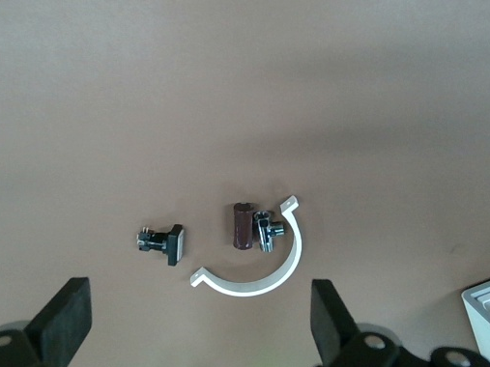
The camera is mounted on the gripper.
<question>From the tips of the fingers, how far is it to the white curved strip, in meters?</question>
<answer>0.426 metres</answer>
